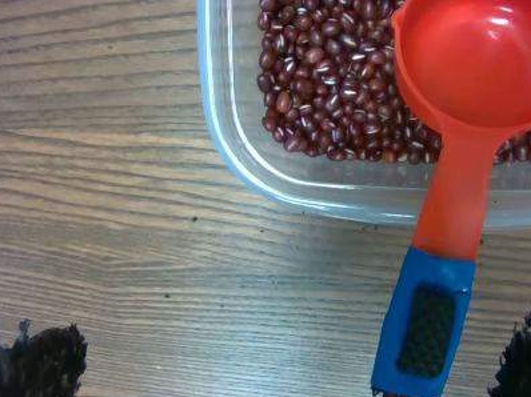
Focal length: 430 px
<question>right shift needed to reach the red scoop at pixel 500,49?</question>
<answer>yes</answer>
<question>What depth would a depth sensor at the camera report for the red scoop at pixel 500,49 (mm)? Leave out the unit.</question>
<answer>157</answer>
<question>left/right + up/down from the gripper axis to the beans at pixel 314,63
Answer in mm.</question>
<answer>right by 6 and up by 47</answer>
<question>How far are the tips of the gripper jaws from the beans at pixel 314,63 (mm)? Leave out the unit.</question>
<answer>119</answer>
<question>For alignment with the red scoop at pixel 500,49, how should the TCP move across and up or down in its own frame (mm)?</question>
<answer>right by 74 and up by 54</answer>
